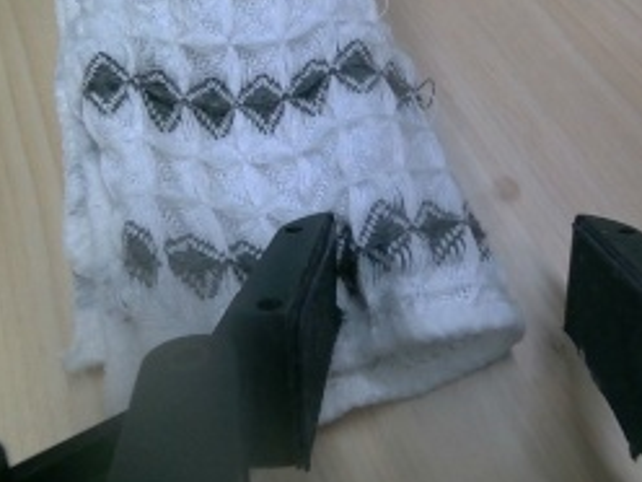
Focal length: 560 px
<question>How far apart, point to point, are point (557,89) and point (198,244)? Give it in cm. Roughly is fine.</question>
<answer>9</answer>
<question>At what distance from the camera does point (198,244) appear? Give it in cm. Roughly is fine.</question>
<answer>10</answer>
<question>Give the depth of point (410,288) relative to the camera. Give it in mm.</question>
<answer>89</answer>
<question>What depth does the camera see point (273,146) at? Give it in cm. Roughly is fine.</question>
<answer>10</answer>
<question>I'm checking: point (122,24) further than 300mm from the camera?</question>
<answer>no</answer>
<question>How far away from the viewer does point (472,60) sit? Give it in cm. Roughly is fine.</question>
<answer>14</answer>
